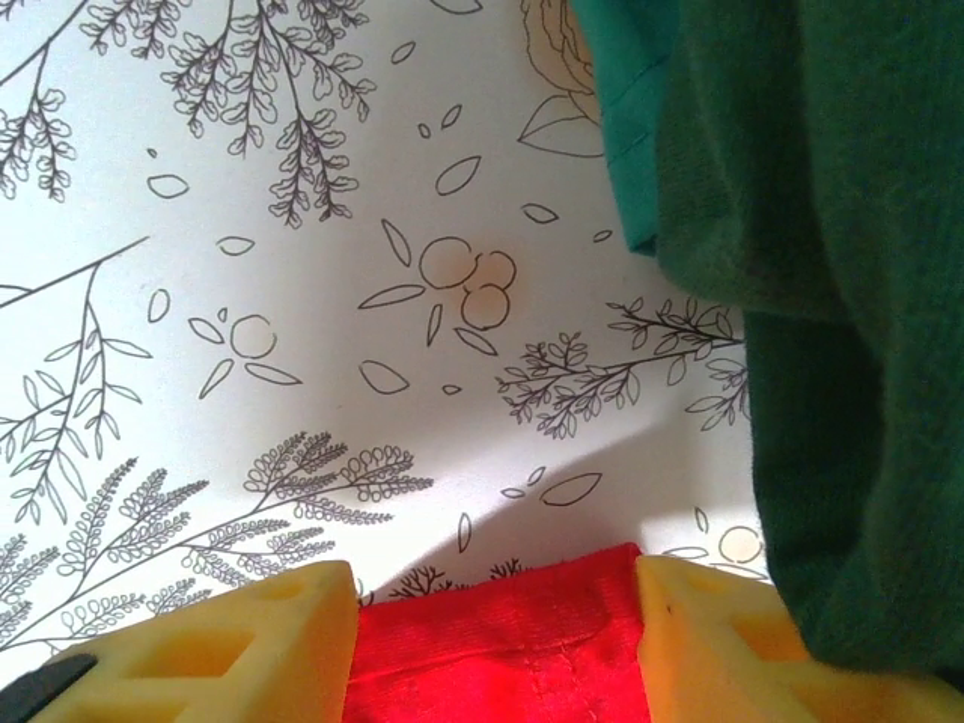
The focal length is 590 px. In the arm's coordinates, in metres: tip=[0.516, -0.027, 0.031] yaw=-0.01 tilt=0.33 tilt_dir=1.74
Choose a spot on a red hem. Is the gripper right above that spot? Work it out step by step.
Red hem: pixel (497, 640)
Where the gripper would land: (497, 548)
Error right in the image ≈ 0.000 m
Error up in the image ≈ -0.012 m
Image right, in the arm's axes = (cos(yaw), sin(yaw)) = (cos(-0.01), sin(-0.01)) = (1.000, -0.010)
Image up, in the arm's axes = (-sin(yaw), cos(yaw)) = (0.010, 1.000)
Move = error right × image right + error up × image up = 0.000 × (1.000, -0.010) + (-0.012) × (0.010, 1.000) = (0.000, -0.012) m
Target = tip + move = (0.516, -0.027) + (0.000, -0.012) = (0.516, -0.039) m
Distance to move = √(0.000² + (-0.012)²) = 0.012 m
Lined up (within 0.02 m)? 0.012 < 0.02, so yes
